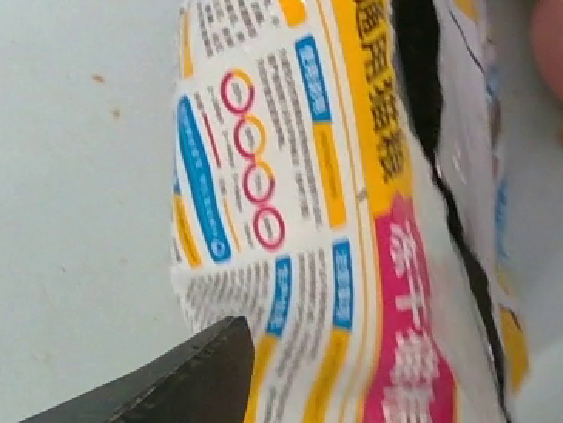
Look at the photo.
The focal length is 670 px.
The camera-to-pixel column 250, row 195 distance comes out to 281 mm.
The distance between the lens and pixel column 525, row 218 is 461 mm.
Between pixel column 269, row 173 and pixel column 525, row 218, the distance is 261 mm.
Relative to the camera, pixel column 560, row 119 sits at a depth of 477 mm.
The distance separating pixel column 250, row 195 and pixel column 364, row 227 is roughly 62 mm.
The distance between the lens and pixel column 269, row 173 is 274 mm.
